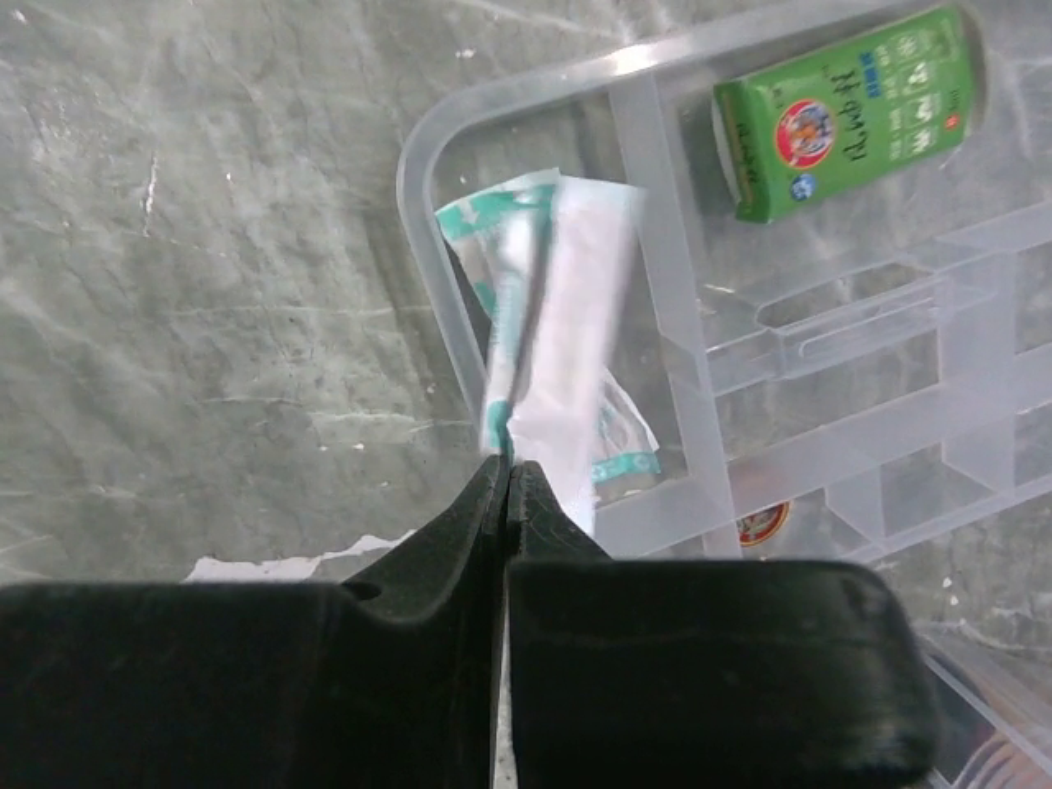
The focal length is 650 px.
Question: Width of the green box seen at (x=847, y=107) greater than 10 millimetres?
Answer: yes

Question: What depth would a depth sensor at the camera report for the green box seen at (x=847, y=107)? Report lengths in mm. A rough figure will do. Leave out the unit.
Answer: 150

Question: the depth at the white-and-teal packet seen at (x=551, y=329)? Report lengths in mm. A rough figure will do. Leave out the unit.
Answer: 156

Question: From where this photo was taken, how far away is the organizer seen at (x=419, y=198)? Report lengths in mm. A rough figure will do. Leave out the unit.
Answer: 158

